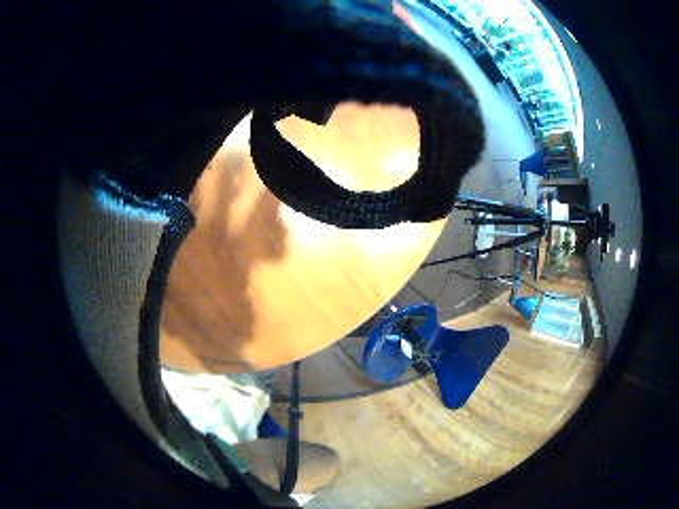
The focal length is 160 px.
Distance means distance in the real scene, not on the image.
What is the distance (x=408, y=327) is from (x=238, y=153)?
29.80 inches

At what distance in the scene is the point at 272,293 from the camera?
14.9 cm

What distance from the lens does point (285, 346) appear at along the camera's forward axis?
158mm

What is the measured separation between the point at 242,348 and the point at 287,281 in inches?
4.12

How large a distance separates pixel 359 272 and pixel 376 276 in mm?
23

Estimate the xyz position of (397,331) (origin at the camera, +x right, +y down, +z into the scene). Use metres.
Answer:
(0.230, 0.378, 0.622)

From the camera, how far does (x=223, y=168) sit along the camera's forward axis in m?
0.120

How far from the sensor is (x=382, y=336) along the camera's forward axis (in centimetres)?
60.4

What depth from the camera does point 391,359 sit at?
0.645 meters

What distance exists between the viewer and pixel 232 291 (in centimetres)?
13.7

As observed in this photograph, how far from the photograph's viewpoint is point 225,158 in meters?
0.118

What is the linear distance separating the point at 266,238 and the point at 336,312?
0.109 m

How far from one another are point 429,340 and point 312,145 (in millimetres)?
930

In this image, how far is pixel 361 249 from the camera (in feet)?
0.565

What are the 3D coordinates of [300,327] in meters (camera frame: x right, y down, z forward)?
(-0.049, 0.092, 0.162)

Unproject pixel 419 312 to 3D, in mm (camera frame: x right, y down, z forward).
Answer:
(332, 304, 644)

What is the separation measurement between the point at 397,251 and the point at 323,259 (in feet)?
0.294

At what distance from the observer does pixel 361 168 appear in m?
0.159
